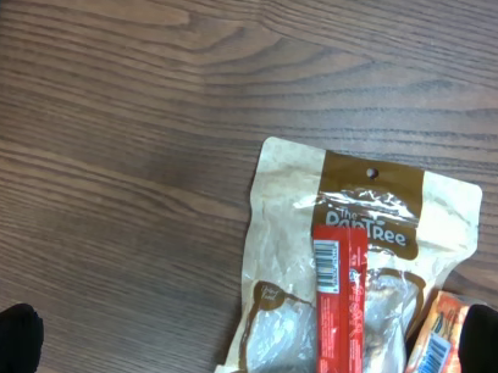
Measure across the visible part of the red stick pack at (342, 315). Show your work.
True size ≈ 2.8 cm
Edge pixels: (317, 315), (363, 315)
Size in the image = 363 - 317 = 46 px
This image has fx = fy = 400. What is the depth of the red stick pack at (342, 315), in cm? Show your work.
Depth = focal length · true size / size in the image = 400 · 2.8 / 46 = 24.3 cm
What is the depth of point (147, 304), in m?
0.29
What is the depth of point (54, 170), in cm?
28.9
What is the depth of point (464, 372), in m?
0.09
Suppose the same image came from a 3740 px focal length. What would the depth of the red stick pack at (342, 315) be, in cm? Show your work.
Depth = focal length · true size / size in the image = 3740 · 2.8 / 46 = 227.7 cm
